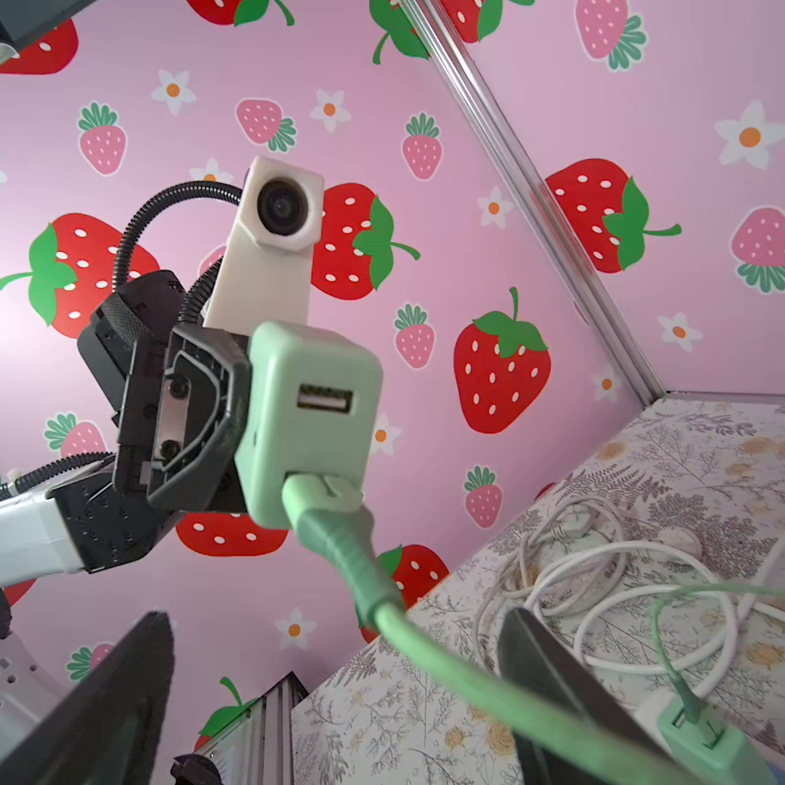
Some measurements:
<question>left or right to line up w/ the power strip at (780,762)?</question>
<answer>right</answer>
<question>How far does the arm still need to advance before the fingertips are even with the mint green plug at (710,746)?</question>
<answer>about 74 millimetres</answer>
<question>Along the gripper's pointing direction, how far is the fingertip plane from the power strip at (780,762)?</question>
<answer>about 79 millimetres</answer>
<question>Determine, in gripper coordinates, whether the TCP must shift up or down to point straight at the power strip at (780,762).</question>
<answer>down</answer>
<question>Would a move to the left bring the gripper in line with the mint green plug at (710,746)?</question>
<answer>nope</answer>
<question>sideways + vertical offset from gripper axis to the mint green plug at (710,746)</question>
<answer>right 204 millimetres, down 185 millimetres</answer>
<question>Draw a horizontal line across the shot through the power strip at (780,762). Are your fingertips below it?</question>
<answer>nope</answer>
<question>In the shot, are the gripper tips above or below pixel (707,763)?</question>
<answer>above</answer>
